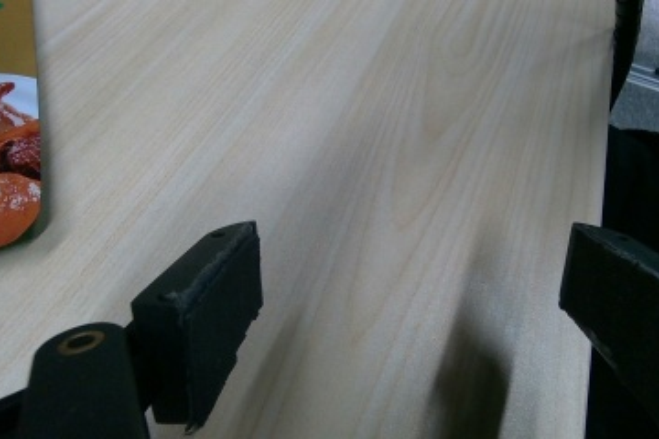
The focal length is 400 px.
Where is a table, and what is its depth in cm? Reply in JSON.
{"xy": [429, 117], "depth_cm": 16.4}
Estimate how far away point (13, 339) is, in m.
0.109
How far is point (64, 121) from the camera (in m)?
0.145
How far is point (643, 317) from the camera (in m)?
0.071
